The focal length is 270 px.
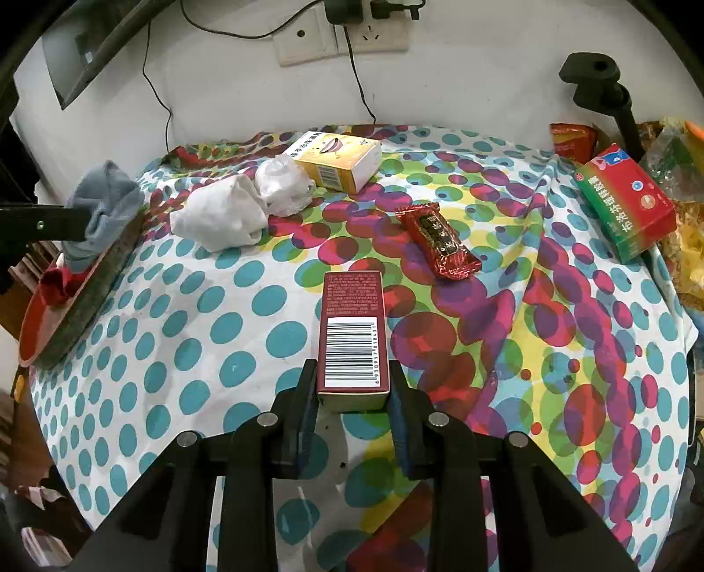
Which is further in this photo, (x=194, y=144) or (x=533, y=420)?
(x=194, y=144)

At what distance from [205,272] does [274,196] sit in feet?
0.277

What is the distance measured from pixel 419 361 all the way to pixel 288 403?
0.226 feet

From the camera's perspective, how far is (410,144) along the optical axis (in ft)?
0.888

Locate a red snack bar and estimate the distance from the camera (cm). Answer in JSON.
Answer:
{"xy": [437, 240], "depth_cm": 15.4}

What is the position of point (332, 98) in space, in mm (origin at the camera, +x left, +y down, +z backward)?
(26, -271, -292)

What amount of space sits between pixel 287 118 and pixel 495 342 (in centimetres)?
39.6

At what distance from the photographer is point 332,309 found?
11.9 centimetres

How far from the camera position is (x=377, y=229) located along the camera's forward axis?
0.637 ft

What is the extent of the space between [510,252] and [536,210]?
0.042 meters

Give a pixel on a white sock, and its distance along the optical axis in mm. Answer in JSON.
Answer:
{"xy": [219, 216], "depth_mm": 174}

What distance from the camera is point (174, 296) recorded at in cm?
18.9

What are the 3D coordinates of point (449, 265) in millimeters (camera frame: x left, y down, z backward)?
(-57, -19, -149)

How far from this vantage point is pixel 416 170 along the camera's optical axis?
238 millimetres

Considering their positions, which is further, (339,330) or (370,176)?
(370,176)

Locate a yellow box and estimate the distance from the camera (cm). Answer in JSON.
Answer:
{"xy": [336, 160], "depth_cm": 20.9}

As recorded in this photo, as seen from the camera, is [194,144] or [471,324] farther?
[194,144]

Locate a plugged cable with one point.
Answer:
(353, 66)

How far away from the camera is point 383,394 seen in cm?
9.8

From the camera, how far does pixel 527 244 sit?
13.8cm

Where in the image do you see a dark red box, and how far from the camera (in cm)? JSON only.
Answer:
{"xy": [352, 325], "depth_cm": 11.4}

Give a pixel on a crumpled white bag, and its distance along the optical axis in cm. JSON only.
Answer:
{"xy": [284, 185], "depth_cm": 20.4}

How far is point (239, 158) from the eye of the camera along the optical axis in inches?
13.29
